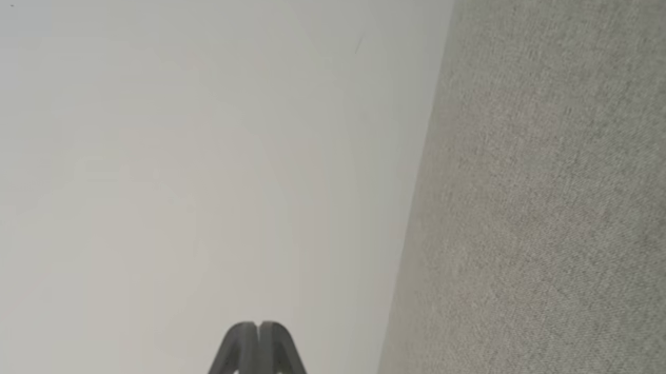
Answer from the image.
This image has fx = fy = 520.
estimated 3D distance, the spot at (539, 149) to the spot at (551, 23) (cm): 5
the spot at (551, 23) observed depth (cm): 22
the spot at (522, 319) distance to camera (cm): 21
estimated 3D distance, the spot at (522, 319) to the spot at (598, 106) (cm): 8
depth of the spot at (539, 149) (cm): 22
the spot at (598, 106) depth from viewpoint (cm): 19
